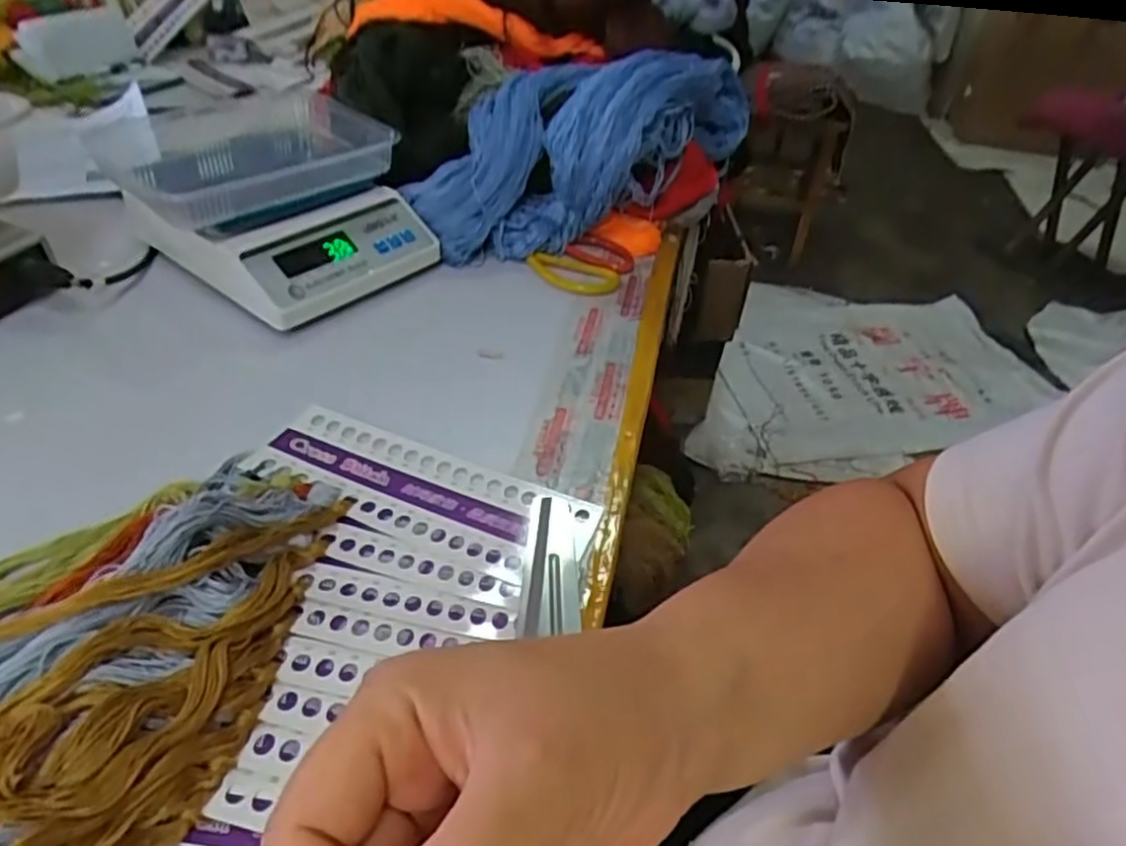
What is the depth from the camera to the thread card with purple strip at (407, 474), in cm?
50.5
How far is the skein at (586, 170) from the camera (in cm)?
78.0
